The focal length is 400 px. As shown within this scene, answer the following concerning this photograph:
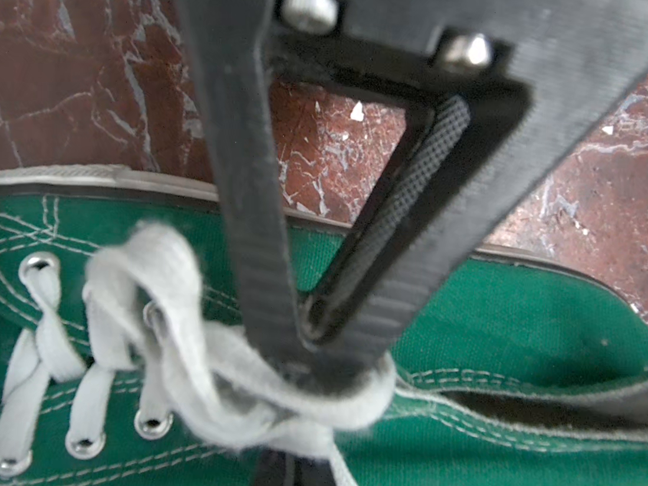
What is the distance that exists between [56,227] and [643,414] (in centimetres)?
16.1

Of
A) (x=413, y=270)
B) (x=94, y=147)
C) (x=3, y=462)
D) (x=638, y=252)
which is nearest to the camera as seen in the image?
(x=413, y=270)

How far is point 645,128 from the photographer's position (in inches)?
6.39

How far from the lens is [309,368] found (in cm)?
7.4

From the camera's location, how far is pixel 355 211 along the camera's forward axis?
5.88 inches

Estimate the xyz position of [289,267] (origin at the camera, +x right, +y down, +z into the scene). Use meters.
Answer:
(-0.006, 0.004, 0.067)

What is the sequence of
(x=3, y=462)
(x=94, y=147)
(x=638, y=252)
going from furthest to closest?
(x=638, y=252), (x=94, y=147), (x=3, y=462)

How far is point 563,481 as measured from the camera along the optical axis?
0.365 ft

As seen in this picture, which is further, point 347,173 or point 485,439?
point 347,173

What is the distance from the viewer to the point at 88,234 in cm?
10.9

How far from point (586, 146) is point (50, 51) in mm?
204

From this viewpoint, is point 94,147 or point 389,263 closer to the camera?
point 389,263

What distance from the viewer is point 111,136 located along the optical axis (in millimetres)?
136

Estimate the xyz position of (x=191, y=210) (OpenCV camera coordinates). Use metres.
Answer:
(-0.040, -0.009, 0.117)

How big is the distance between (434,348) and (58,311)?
105 mm

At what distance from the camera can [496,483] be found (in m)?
0.112

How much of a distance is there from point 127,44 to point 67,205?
6.3cm

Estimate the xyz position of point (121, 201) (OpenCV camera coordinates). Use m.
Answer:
(-0.060, -0.012, 0.114)

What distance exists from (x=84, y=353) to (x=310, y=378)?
65 mm

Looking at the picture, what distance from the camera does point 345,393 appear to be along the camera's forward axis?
7.7 cm

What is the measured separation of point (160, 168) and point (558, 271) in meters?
0.137

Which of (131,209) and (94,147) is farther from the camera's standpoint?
(94,147)

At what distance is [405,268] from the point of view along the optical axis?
67 millimetres
